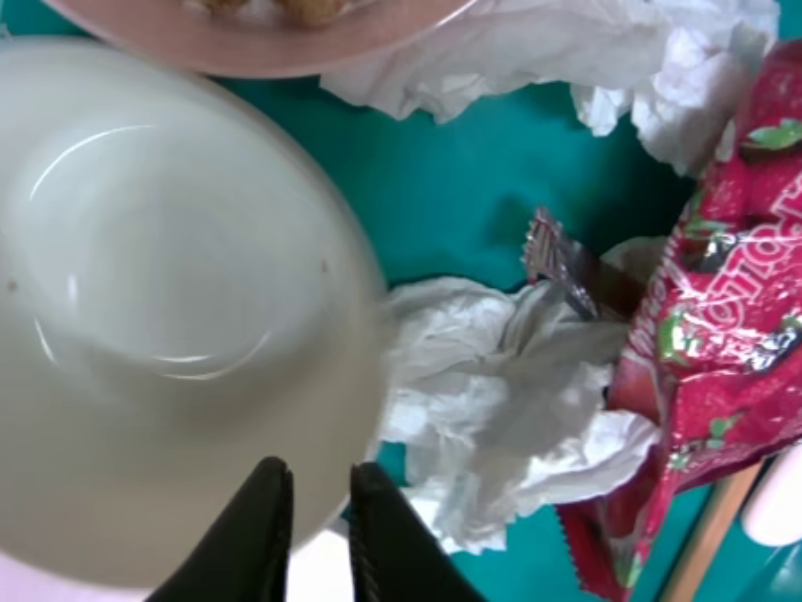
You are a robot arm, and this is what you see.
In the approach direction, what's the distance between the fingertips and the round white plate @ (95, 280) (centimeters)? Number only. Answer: 5.4
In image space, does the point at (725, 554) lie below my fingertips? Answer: yep
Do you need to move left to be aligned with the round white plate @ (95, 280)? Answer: yep
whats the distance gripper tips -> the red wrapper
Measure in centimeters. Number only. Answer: 9.1
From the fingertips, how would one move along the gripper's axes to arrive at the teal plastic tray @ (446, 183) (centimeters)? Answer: right: 3.3, up: 2.8, forward: 7.7
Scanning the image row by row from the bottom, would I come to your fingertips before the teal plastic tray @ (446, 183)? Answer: yep
